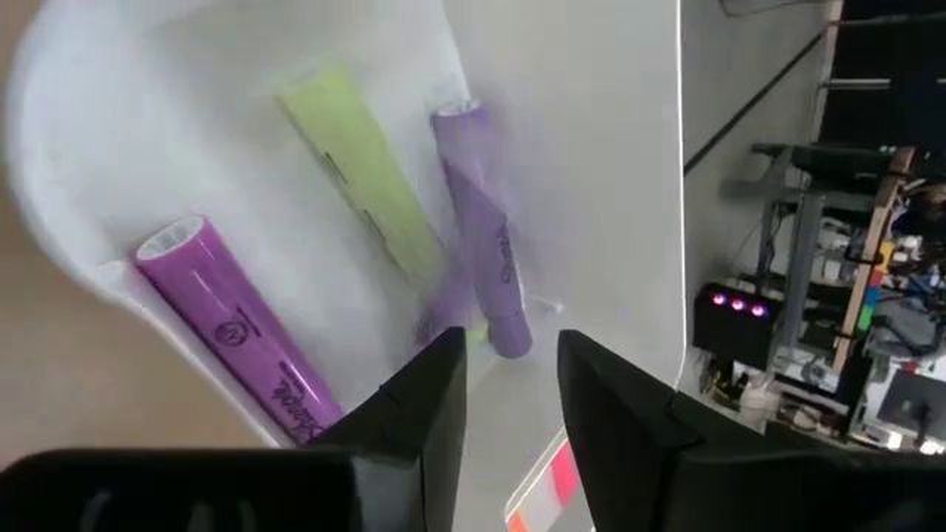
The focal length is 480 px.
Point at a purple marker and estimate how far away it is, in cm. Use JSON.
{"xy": [461, 118], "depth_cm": 16.1}
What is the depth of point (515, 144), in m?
0.179
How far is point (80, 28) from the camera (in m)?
0.098
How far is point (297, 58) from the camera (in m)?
0.127
